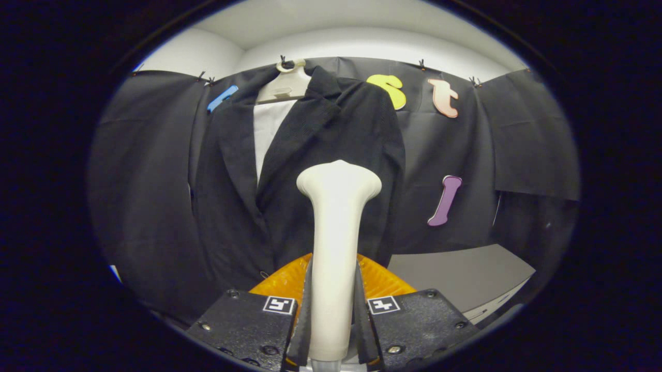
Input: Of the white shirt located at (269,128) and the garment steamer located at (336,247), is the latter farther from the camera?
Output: No.
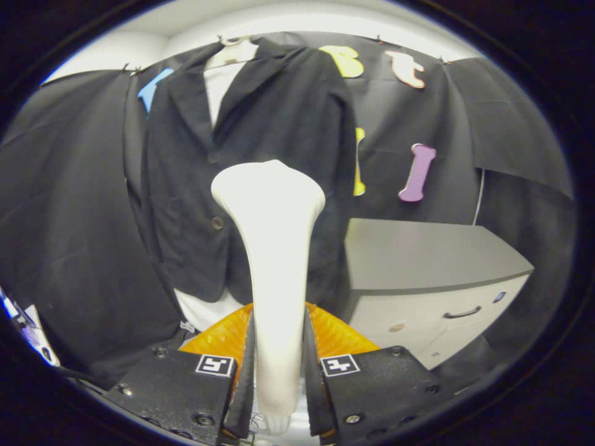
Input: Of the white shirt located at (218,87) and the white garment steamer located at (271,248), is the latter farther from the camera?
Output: No.
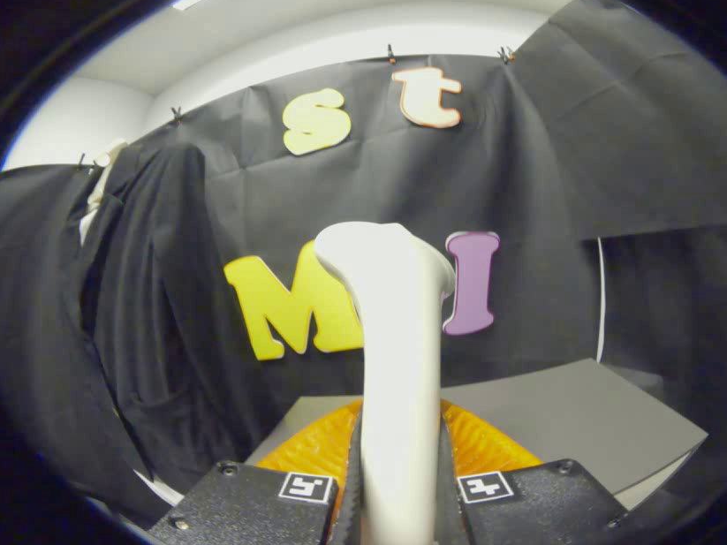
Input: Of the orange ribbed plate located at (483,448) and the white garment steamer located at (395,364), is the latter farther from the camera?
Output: Yes.
